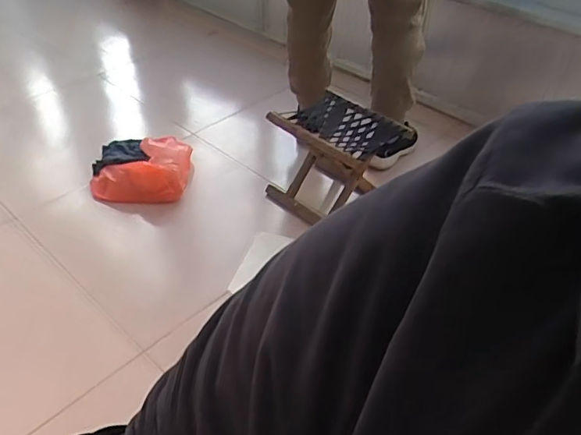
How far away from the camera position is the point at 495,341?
0.564 ft

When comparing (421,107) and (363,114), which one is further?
(421,107)

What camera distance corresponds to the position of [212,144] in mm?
1947

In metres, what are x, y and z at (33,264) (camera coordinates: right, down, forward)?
(-0.721, 0.132, 1.458)

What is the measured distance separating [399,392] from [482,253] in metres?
0.056

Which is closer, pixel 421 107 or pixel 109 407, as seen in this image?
pixel 109 407

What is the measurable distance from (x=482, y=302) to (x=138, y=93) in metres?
2.295

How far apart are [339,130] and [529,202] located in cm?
126.4

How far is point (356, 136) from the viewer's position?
1404 mm

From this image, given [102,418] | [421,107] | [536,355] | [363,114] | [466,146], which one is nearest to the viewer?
[536,355]

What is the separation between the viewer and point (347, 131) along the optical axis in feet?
4.660

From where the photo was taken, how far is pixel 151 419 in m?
0.358

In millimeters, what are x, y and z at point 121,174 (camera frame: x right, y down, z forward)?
(-503, -129, 1547)

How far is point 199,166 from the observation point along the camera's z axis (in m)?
1.759

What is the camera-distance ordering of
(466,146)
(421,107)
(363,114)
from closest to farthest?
(466,146) < (363,114) < (421,107)

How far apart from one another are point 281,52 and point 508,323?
2.494 metres

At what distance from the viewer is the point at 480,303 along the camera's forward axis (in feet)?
0.573

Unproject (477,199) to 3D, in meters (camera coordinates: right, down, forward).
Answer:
(0.067, -0.007, 0.187)

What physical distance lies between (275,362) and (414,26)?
5.049ft

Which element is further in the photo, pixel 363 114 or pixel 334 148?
pixel 363 114

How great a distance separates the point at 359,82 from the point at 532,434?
2.145m

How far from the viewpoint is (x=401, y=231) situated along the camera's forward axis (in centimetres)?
21.4

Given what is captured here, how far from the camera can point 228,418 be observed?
0.261m
